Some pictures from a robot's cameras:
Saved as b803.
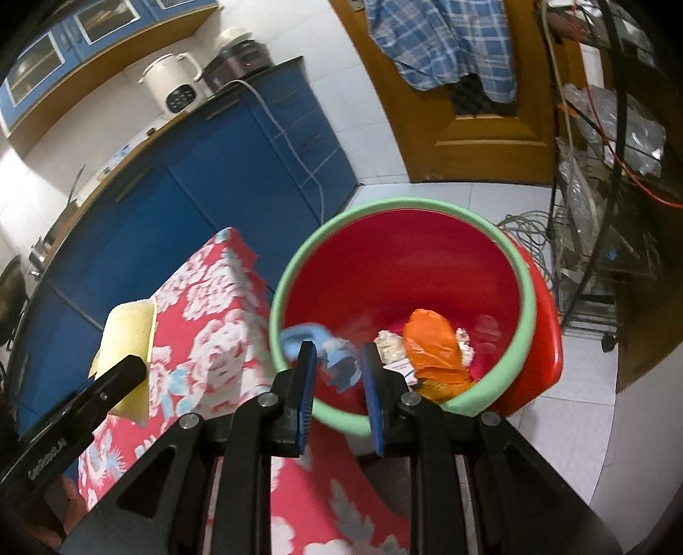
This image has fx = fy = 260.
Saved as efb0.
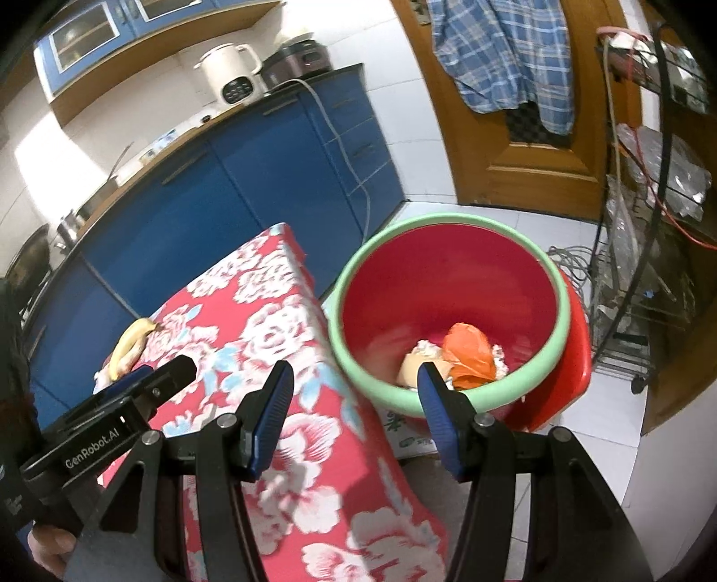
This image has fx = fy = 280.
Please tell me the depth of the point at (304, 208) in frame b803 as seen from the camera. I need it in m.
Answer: Approximately 1.073 meters.
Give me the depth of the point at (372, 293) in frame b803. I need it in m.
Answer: Approximately 0.377 meters.
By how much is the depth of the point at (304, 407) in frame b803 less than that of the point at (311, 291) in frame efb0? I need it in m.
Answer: 0.287 meters.
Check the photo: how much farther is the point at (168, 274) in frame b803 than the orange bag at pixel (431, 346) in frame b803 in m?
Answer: Approximately 0.303 meters.
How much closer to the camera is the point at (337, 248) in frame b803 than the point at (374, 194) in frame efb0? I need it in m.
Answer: 0.890 meters.
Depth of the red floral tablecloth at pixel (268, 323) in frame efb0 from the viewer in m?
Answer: Approximately 0.289 meters.
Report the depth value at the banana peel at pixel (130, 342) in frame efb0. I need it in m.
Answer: Approximately 0.385 meters.
